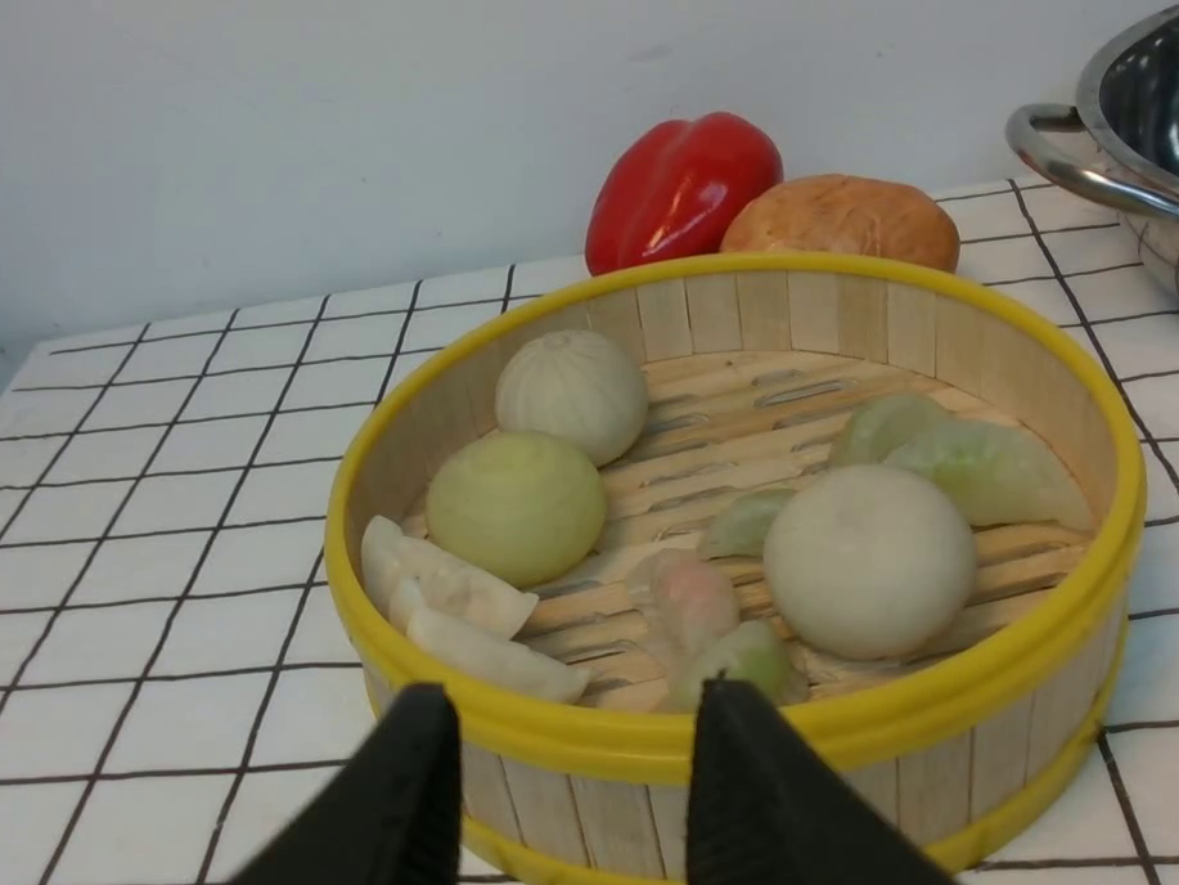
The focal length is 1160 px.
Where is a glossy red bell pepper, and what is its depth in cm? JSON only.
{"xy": [702, 165], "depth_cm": 46.7}
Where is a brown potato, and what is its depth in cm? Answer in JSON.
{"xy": [838, 214], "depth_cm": 43.2}
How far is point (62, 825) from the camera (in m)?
0.33
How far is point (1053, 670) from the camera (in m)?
0.25
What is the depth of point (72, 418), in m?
0.53
